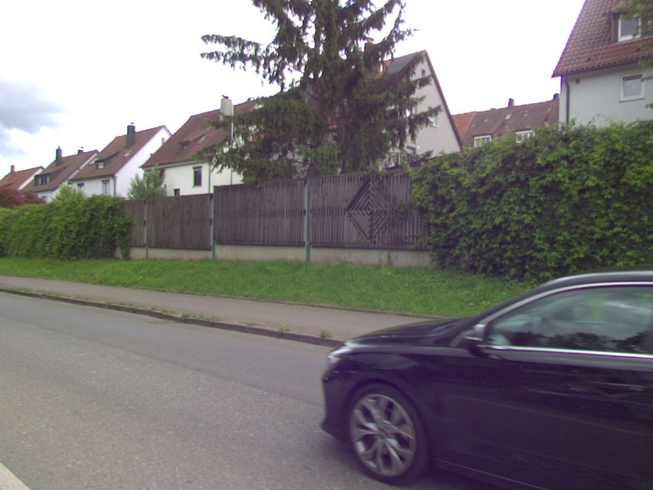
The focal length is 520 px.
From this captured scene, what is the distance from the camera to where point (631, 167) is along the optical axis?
29.6 feet

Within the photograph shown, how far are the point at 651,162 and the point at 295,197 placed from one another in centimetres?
993

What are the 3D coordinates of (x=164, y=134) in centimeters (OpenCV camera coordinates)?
(-1602, -1065, 5221)

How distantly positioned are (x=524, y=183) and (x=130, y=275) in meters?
15.1

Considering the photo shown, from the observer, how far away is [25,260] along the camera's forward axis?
3089 cm

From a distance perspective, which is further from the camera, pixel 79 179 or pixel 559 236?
pixel 79 179

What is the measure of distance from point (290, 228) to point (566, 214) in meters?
8.71

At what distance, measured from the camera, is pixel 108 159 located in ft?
173

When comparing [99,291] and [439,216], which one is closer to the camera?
[439,216]

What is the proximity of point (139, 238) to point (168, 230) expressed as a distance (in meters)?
2.51

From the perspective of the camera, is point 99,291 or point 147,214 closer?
point 99,291

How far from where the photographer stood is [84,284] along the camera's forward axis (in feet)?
68.7

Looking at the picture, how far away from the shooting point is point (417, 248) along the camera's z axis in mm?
12727

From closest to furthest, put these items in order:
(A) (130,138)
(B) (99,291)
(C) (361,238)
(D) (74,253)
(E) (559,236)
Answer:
(E) (559,236) < (C) (361,238) < (B) (99,291) < (D) (74,253) < (A) (130,138)

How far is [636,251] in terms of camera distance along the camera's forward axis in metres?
9.08

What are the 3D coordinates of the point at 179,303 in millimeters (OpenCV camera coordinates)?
(-3997, 1548, 14452)

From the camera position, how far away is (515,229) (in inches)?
405

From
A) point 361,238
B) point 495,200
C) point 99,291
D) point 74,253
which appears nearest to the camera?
point 495,200

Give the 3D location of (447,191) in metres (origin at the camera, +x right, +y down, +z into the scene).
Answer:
(2.82, -1.21, 12.08)

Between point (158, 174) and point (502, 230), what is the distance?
36.9 meters

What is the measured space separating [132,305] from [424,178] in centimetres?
833

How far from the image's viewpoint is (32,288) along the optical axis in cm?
2075

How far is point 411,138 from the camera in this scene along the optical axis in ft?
61.1
